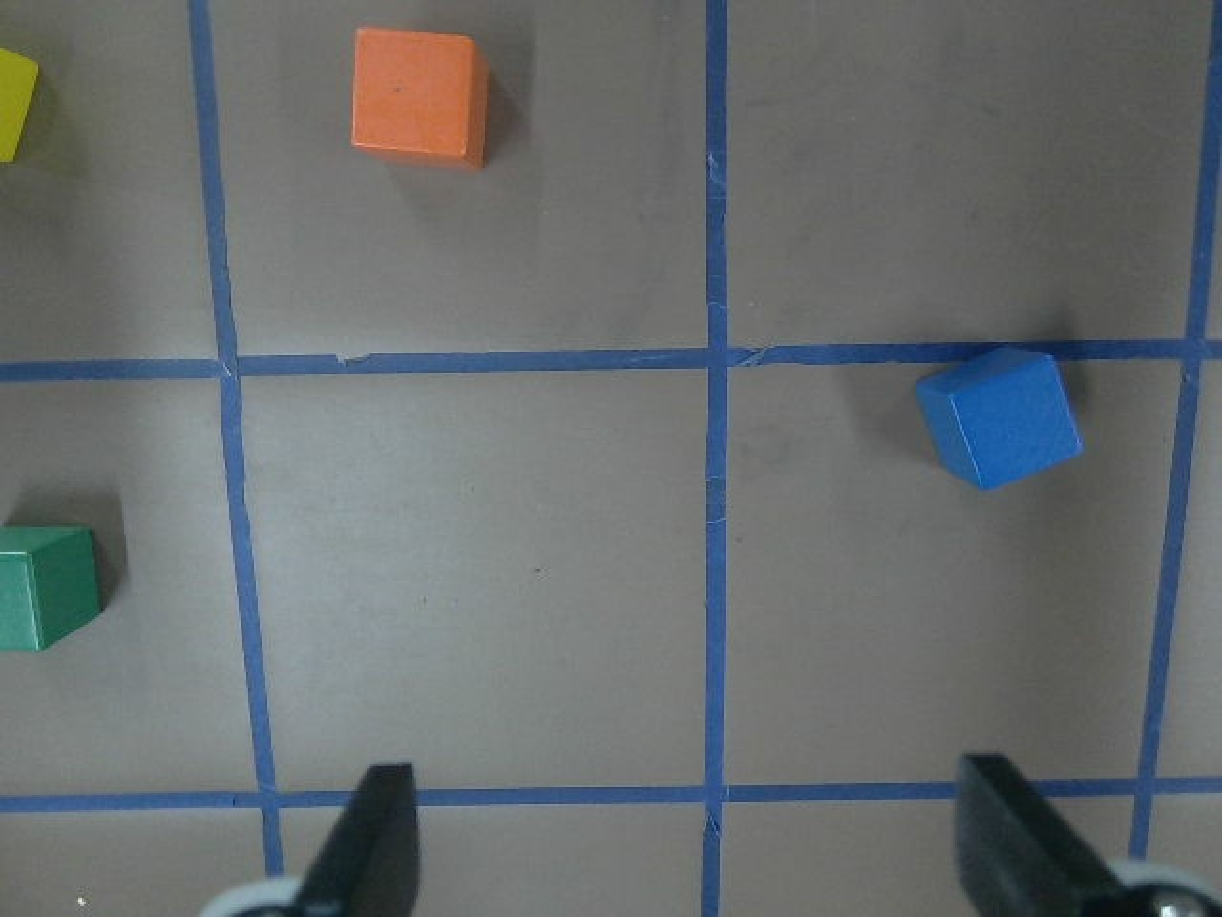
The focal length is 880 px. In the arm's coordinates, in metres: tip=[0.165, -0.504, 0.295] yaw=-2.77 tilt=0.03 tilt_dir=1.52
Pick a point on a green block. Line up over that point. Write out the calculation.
Green block: pixel (48, 574)
Going straight down, the gripper lands at: (648, 499)
Offset right in the image ≈ -0.290 m
Offset up in the image ≈ -0.024 m
Image right, in the arm's axes = (cos(yaw), sin(yaw)) = (cos(-2.77), sin(-2.77)) = (-0.932, -0.363)
Image up, in the arm's axes = (-sin(yaw), cos(yaw)) = (0.363, -0.932)
Move = offset right * image right + offset up * image up = -0.290 * (-0.932, -0.363) + (-0.024) * (0.363, -0.932) = (0.262, 0.128) m
New position = tip + move = (0.165, -0.504) + (0.262, 0.128) = (0.427, -0.376) m
Length of the move = sqrt(0.262^2 + 0.128^2) = 0.292 m
Lined up before the move (within 0.02 m)? 0.292 >= 0.02, so no
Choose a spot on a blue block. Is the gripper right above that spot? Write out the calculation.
Blue block: pixel (999, 415)
Going straight down, the gripper lands at: (648, 499)
Offset right in the image ≈ 0.157 m
Offset up in the image ≈ 0.044 m
Image right, in the arm's axes = (cos(yaw), sin(yaw)) = (cos(-2.77), sin(-2.77)) = (-0.932, -0.363)
Image up, in the arm's axes = (-sin(yaw), cos(yaw)) = (0.363, -0.932)
Move = offset right * image right + offset up * image up = 0.157 * (-0.932, -0.363) + 0.044 * (0.363, -0.932) = (-0.130, -0.098) m
New position = tip + move = (0.165, -0.504) + (-0.130, -0.098) = (0.035, -0.602) m
Length of the move = sqrt((-0.130)^2 + (-0.098)^2) = 0.163 m
Lined up (within 0.02 m)? 0.163 >= 0.02, so no
